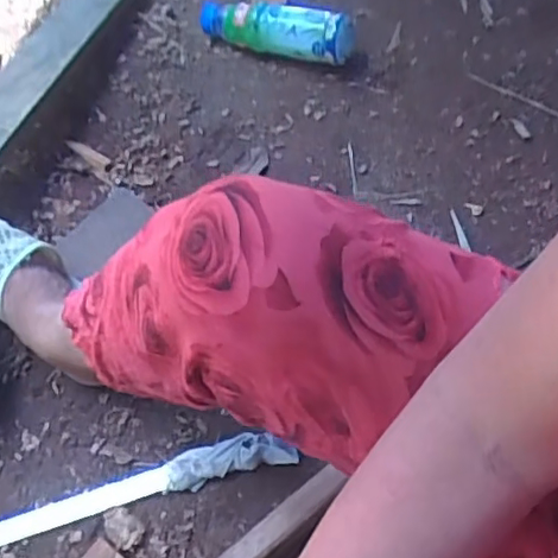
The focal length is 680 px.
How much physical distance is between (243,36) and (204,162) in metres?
0.225

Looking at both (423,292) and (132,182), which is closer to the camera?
(423,292)

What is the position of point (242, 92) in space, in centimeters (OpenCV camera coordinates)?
(-4.8, -24.9, 89.8)

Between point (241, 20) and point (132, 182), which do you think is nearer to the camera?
point (132, 182)

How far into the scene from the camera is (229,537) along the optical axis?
610mm

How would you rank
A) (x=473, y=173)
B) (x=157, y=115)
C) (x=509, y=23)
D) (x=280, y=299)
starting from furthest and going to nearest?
1. (x=509, y=23)
2. (x=157, y=115)
3. (x=473, y=173)
4. (x=280, y=299)

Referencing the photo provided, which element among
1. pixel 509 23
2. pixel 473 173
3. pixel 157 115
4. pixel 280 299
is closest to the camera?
pixel 280 299

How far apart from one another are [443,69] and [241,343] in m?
0.693

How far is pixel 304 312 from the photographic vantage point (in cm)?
31.0

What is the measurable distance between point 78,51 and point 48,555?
602mm

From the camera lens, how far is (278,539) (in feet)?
1.896

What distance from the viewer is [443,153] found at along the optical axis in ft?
2.710

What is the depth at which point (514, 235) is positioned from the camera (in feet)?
2.493

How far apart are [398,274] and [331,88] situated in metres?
0.632

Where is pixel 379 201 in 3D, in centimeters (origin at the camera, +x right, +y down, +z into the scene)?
(12.0, -9.3, 80.1)

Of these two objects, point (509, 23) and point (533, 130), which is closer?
point (533, 130)

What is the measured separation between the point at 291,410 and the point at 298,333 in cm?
5.9

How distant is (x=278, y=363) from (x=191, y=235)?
7.5cm

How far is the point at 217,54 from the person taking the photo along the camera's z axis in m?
0.967

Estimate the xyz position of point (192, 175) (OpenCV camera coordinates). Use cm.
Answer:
(-10.6, -12.9, 84.3)

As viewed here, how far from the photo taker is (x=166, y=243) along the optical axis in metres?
0.343

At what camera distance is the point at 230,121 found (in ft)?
2.903

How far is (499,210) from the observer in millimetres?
783
